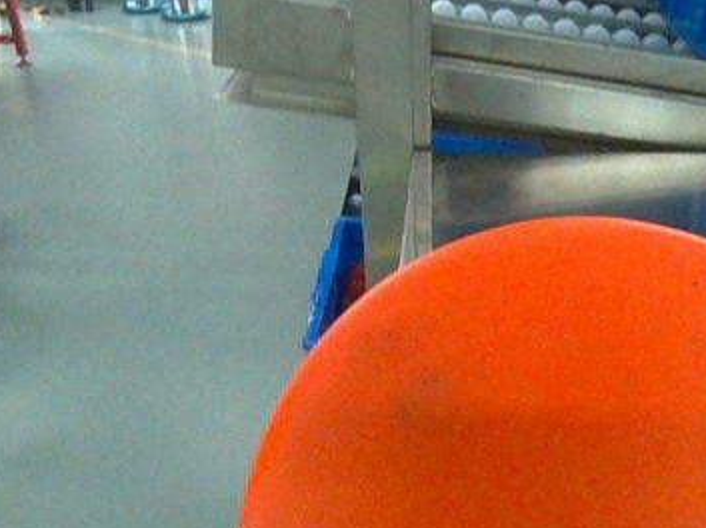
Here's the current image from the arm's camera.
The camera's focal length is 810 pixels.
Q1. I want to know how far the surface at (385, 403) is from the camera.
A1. 0.069 m.

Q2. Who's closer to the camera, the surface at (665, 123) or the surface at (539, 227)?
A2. The surface at (539, 227).

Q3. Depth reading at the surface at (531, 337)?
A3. 0.069 m.

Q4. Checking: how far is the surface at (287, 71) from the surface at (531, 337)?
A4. 0.707 m.

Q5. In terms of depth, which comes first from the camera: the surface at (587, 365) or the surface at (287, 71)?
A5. The surface at (587, 365).

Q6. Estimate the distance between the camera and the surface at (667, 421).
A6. 0.063 m.

